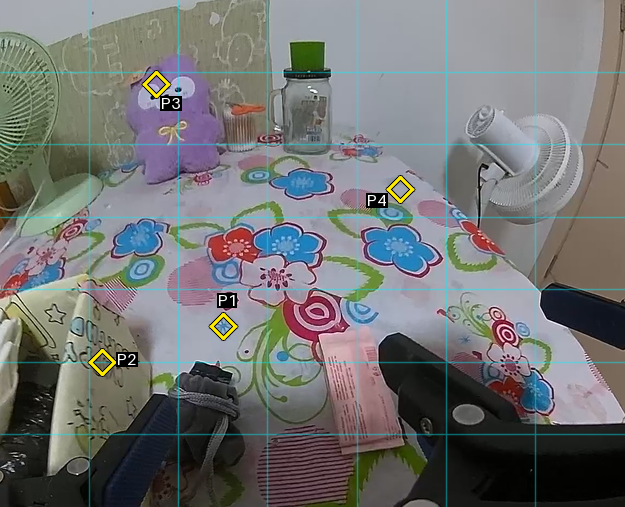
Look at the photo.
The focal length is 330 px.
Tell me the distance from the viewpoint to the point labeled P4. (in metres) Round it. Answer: 0.44 meters
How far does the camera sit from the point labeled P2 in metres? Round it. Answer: 0.14 meters
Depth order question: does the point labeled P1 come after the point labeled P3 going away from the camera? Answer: nope
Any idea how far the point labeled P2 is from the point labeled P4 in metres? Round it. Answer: 0.40 meters
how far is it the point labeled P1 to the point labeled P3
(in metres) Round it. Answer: 0.42 meters
